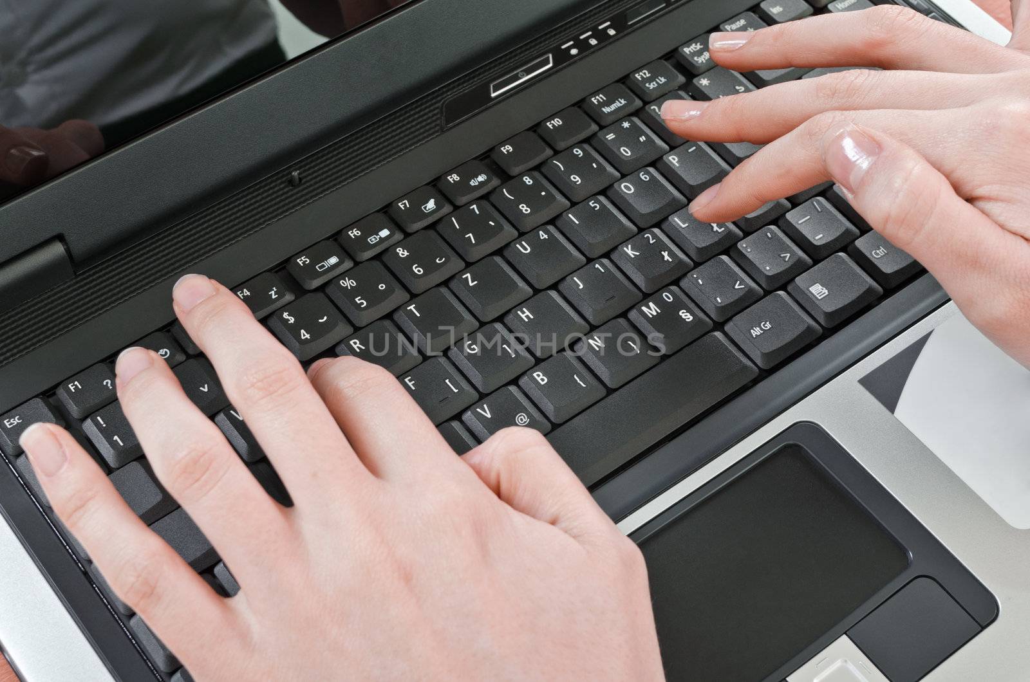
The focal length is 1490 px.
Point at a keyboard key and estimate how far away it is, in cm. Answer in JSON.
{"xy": [651, 408], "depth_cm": 45.6}
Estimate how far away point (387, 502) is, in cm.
39.7
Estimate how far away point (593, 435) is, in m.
0.450
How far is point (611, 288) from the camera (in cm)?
46.8
